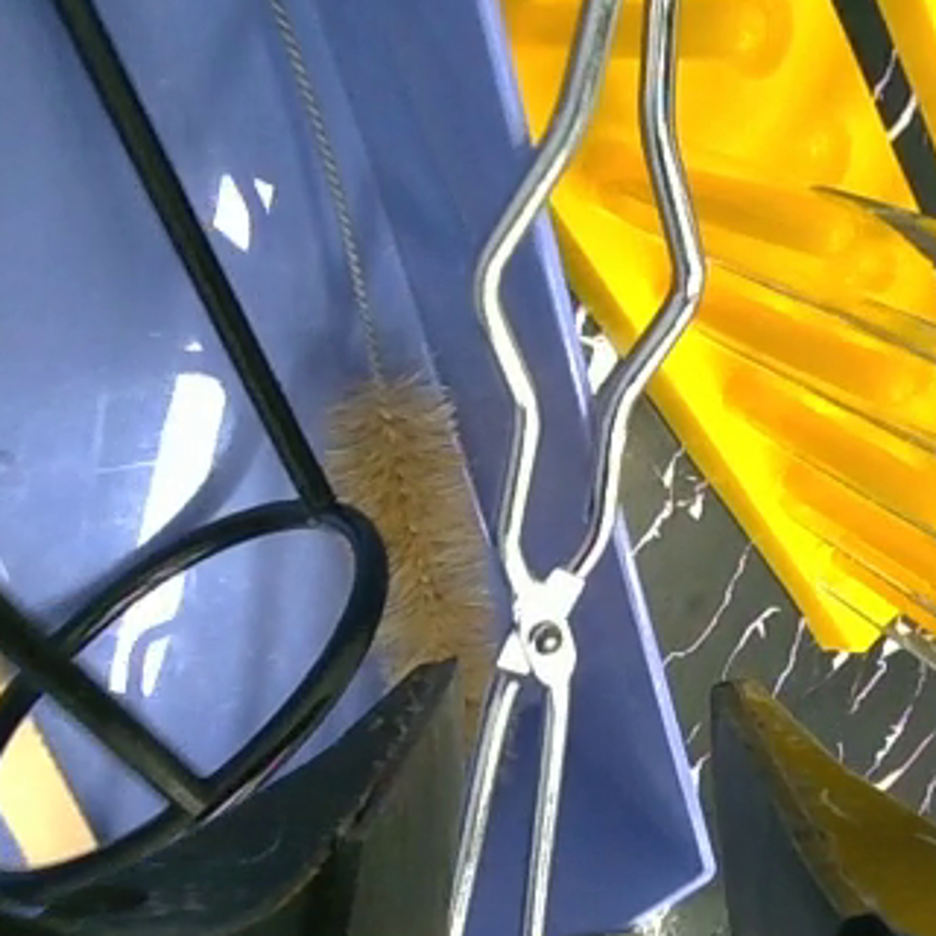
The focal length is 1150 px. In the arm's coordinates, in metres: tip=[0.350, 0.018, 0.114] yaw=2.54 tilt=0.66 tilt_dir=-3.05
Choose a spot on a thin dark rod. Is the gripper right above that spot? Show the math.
Thin dark rod: pixel (133, 133)
Where the gripper would land: (357, 464)
Error right in the image ~ -0.031 m
Error up in the image ~ 0.063 m
Image right, in the arm's axes = (cos(yaw), sin(yaw)) = (cos(2.54), sin(2.54)) = (-0.824, 0.566)
Image up, in the arm's axes = (-sin(yaw), cos(yaw)) = (-0.566, -0.824)
Move = error right * image right + error up * image up = -0.031 * (-0.824, 0.566) + 0.063 * (-0.566, -0.824) = (-0.010, -0.069) m
Target = tip + move = (0.350, 0.018) + (-0.010, -0.069) = (0.340, -0.051) m
Length of the move = sqrt((-0.010)**2 + (-0.069)**2) = 0.070 m
Lined up (within 0.02 m)? 0.070 >= 0.02, so no
